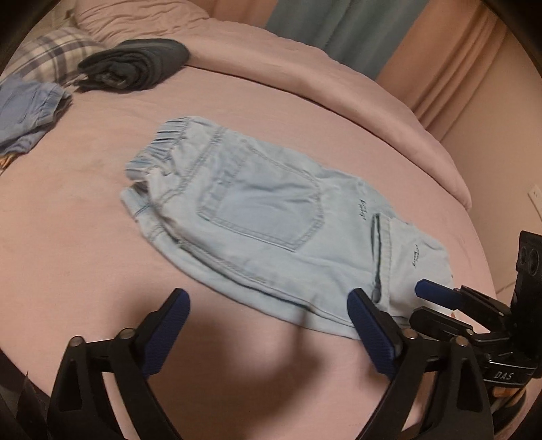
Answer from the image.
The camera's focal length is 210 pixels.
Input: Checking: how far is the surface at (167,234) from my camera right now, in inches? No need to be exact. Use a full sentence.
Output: The camera sees the surface at (167,234) at a depth of 6 inches.
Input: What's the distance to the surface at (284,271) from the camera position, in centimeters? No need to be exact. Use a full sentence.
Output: In this image, the depth of the surface at (284,271) is roughly 15 centimeters.
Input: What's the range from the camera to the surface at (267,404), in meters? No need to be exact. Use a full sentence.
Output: Looking through the camera, the surface at (267,404) is about 0.10 meters away.
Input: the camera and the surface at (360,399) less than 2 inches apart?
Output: No.
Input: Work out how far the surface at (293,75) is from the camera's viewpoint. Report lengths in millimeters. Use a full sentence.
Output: The surface at (293,75) lies at roughly 397 millimeters from the camera.
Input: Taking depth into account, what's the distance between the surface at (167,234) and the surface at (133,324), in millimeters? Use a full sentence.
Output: The surface at (167,234) and the surface at (133,324) are 71 millimeters apart.
